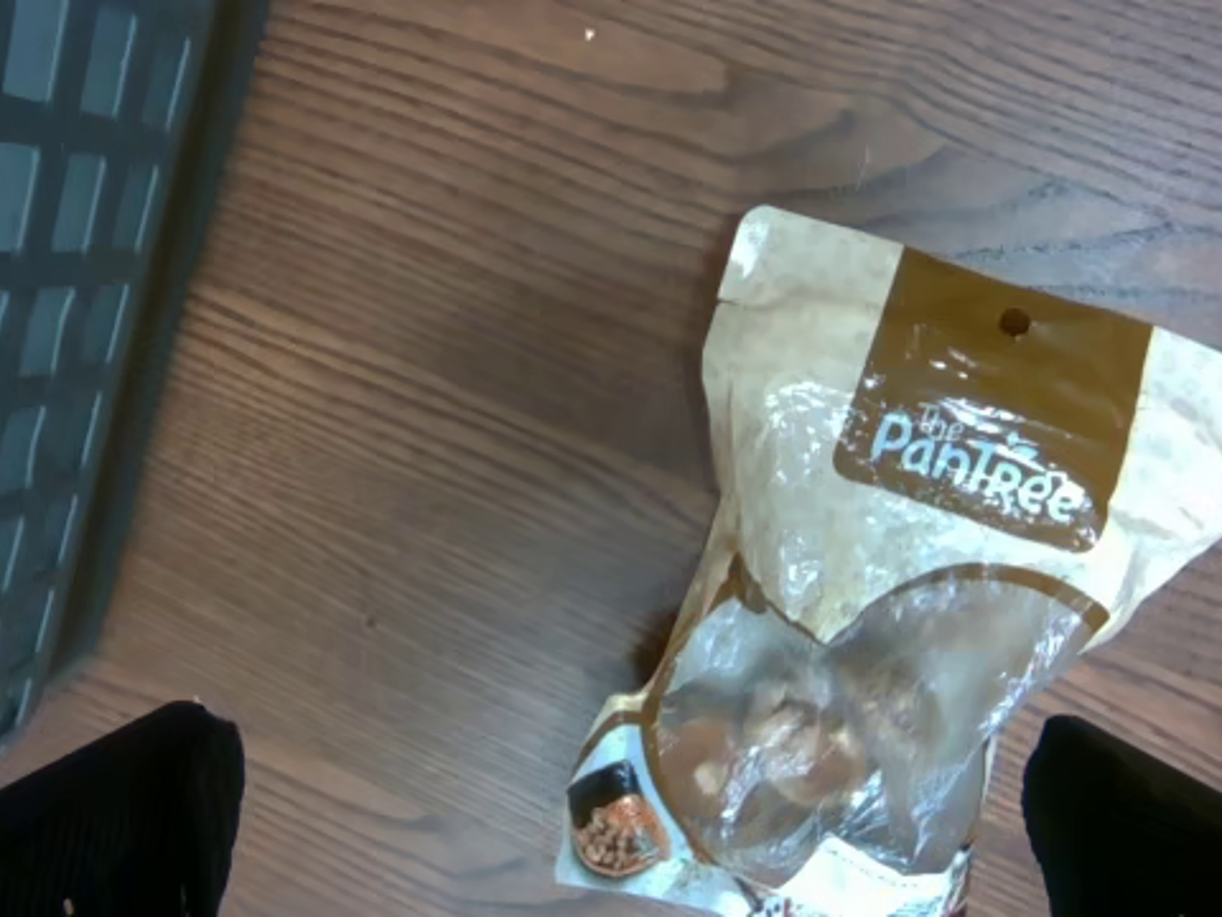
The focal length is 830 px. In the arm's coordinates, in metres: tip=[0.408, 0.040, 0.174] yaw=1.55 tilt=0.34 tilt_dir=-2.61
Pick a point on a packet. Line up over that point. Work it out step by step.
Packet: pixel (991, 447)
Spot straight below the gripper: (716, 485)
Gap right in the image ≈ 0.072 m
Gap up in the image ≈ 0.018 m
Image right, in the arm's axes = (cos(yaw), sin(yaw)) = (cos(1.55), sin(1.55)) = (0.021, 1.000)
Image up, in the arm's axes = (-sin(yaw), cos(yaw)) = (-1.000, 0.021)
Move = gap right × image right + gap up × image up = 0.072 × (0.021, 1.000) + 0.018 × (-1.000, 0.021) = (-0.016, 0.072) m
Target = tip + move = (0.408, 0.040) + (-0.016, 0.072) = (0.392, 0.112) m
Length of the move = √((-0.016)² + 0.072²) = 0.074 m
Lined up already (within 0.02 m)? 0.074 ≥ 0.02, so no
